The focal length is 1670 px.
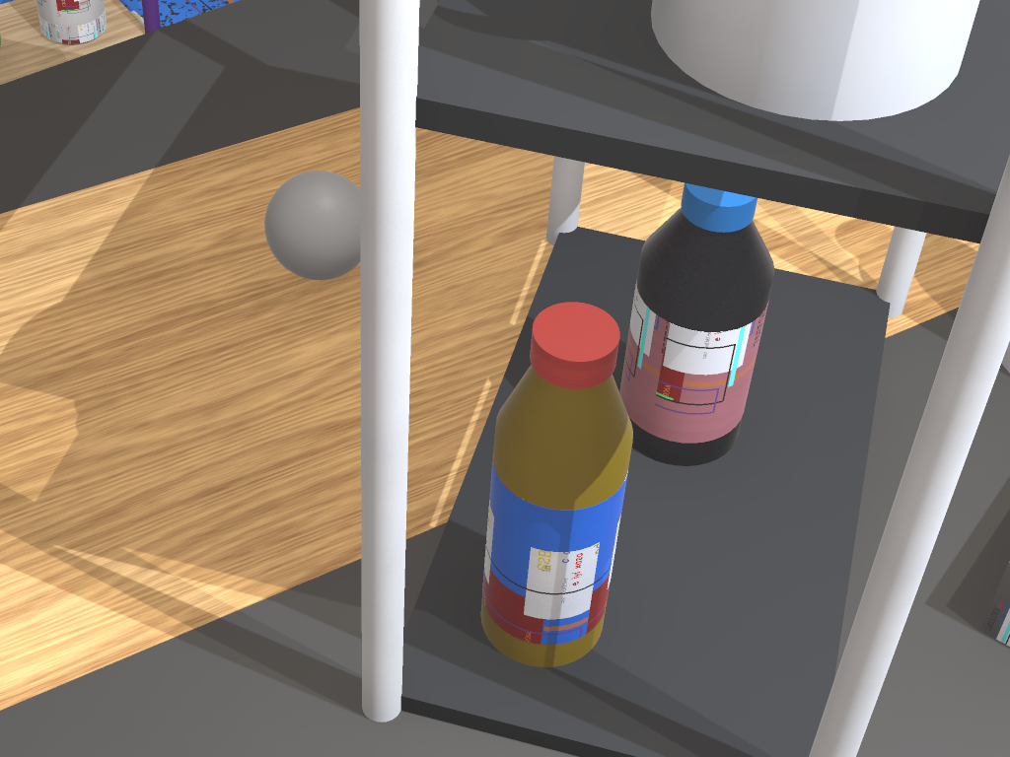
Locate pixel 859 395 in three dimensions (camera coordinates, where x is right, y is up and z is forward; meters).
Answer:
(0.166, -0.008, 0.783)

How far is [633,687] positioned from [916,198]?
0.286 metres

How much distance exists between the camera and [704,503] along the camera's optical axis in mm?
729

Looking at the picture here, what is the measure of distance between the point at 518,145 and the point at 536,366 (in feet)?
0.426

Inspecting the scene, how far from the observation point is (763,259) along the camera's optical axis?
68.6 centimetres

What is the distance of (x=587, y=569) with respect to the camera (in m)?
0.623

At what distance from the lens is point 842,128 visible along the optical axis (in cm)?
45.4

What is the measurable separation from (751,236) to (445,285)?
20.6 centimetres

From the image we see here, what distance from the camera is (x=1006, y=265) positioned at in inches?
16.93

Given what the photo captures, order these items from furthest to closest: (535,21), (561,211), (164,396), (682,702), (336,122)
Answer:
(336,122) → (561,211) → (164,396) → (682,702) → (535,21)

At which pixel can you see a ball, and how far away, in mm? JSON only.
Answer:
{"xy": [316, 225], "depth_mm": 796}

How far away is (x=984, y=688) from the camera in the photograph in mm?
679

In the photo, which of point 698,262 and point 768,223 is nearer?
point 698,262

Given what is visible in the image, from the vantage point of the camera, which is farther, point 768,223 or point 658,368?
point 768,223

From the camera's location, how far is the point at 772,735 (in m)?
0.645

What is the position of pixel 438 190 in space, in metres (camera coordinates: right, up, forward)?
(-0.036, 0.100, 0.891)

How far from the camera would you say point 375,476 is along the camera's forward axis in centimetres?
55.1

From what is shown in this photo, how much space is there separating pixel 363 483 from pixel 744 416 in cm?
26.3
